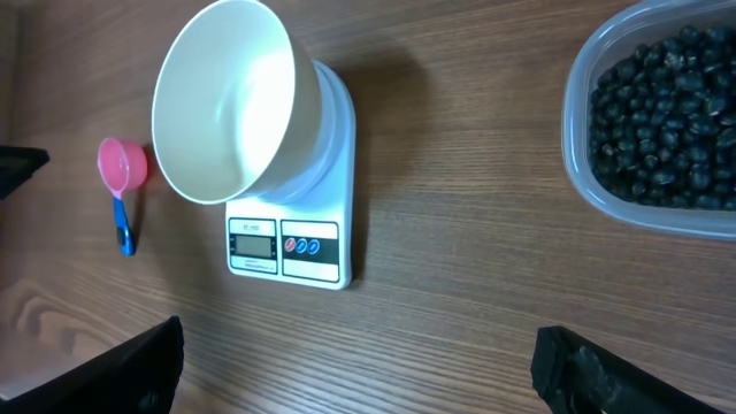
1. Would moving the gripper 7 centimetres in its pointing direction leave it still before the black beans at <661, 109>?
Yes
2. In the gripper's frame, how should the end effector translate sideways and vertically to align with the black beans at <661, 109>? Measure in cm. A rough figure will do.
Right: 16 centimetres; up: 4 centimetres
